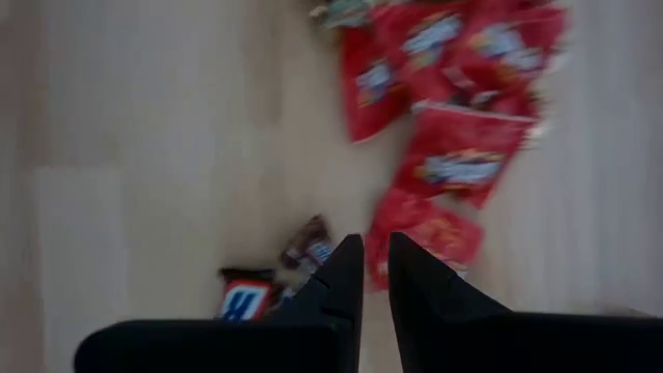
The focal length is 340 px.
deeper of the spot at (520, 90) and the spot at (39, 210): spot at (520, 90)
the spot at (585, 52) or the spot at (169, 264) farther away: spot at (585, 52)
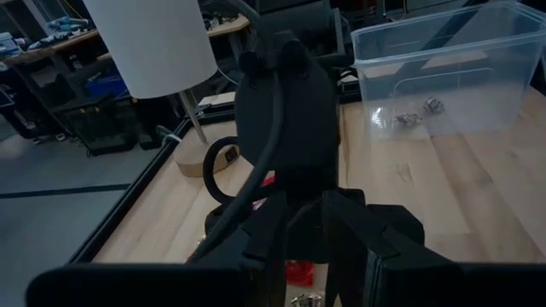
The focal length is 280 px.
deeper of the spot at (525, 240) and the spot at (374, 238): spot at (525, 240)
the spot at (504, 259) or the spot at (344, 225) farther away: spot at (504, 259)
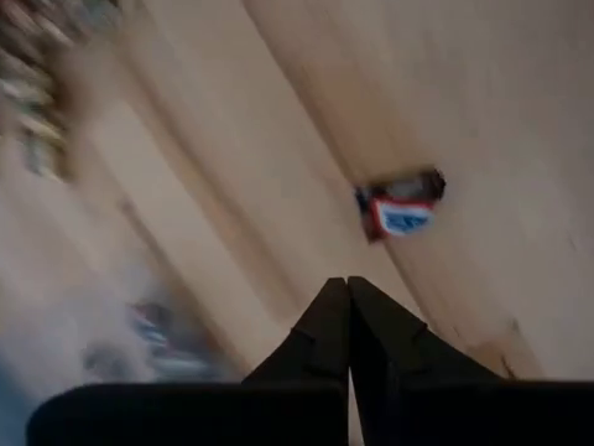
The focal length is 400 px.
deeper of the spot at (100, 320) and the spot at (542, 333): spot at (100, 320)
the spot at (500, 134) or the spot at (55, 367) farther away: spot at (55, 367)
